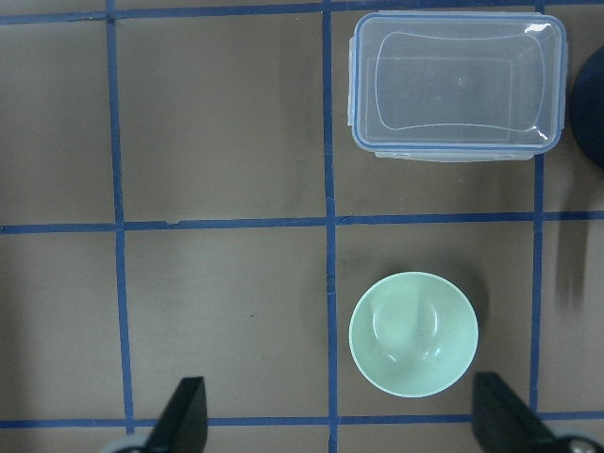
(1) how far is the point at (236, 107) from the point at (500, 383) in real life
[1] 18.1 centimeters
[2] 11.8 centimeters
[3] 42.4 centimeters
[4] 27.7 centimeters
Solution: [3]
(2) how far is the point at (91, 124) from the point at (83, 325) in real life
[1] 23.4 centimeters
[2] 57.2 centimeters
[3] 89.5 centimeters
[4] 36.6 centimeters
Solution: [1]
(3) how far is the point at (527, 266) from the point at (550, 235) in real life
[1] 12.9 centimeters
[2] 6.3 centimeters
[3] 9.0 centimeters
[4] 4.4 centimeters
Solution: [4]
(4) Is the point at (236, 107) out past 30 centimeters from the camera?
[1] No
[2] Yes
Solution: [2]
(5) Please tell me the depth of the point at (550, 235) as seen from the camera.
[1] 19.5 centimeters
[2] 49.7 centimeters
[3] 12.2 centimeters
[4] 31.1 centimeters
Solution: [2]
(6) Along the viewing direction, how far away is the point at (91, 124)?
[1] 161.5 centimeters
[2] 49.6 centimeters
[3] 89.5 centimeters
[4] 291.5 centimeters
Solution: [2]
